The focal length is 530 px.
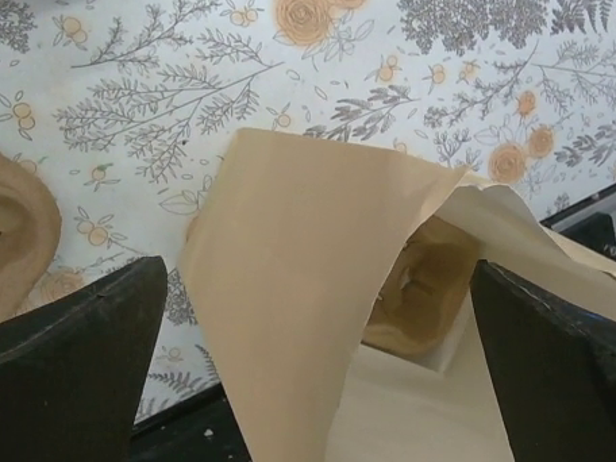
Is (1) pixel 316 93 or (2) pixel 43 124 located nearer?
(2) pixel 43 124

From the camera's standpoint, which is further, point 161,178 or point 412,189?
point 161,178

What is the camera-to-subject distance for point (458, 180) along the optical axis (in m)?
0.13

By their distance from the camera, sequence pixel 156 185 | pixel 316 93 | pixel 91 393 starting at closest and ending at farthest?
pixel 91 393 → pixel 156 185 → pixel 316 93

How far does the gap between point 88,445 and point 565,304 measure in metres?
0.10

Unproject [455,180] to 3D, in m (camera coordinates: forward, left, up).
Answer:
(0.131, -0.037, 0.013)

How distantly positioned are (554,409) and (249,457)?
1.247ft

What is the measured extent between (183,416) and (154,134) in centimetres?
21.3

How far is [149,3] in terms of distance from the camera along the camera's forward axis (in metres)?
0.34

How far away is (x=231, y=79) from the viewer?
1.201 feet

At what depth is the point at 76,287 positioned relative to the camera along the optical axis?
0.36 m

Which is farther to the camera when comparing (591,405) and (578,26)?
(578,26)

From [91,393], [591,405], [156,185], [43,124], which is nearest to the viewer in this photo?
[591,405]

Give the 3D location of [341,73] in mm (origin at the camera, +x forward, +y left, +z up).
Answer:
(391, -25, 118)

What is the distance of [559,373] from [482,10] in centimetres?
39.5

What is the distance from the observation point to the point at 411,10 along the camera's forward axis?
39.9cm

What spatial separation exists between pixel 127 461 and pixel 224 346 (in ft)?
0.79

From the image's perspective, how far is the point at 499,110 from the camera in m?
0.44

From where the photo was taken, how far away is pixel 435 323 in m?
0.42

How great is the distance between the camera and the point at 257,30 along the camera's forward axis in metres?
0.36

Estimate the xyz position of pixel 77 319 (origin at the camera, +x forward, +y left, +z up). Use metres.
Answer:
(0.099, 0.042, -0.016)

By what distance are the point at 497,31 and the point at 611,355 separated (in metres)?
0.41

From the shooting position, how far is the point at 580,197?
494 millimetres
